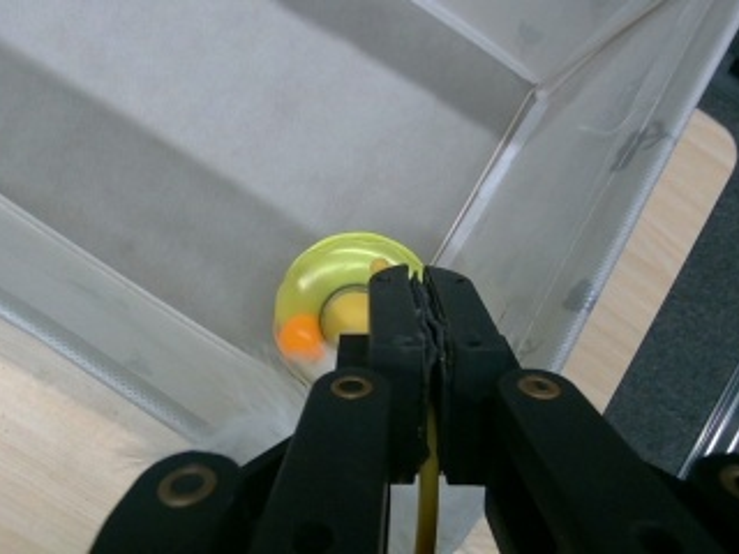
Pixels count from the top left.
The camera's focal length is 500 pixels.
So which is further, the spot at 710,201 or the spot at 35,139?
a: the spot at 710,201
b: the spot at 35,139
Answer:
a
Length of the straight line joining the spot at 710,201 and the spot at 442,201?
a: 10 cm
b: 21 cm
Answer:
b
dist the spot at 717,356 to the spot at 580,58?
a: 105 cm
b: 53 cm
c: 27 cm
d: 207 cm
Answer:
a
